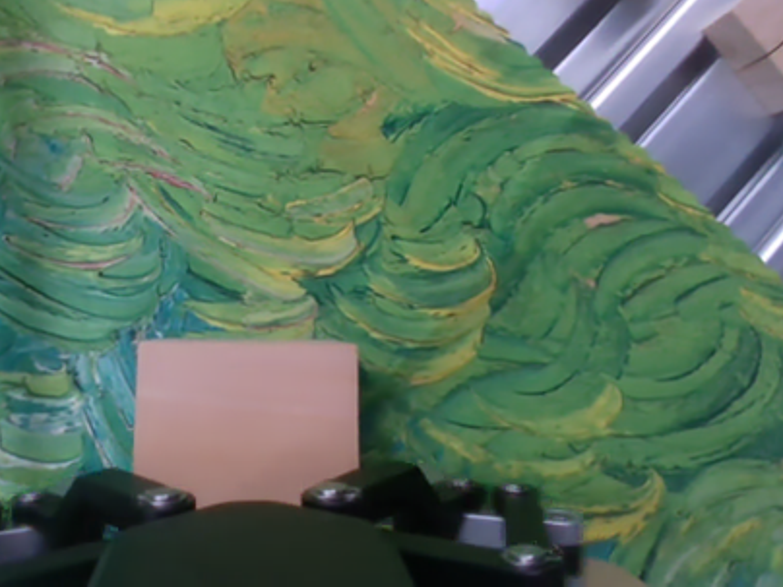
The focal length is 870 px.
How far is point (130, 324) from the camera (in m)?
0.29
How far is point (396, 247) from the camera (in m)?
0.30
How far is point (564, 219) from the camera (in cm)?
30.6
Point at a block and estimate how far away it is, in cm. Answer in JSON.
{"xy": [764, 18], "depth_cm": 30.0}
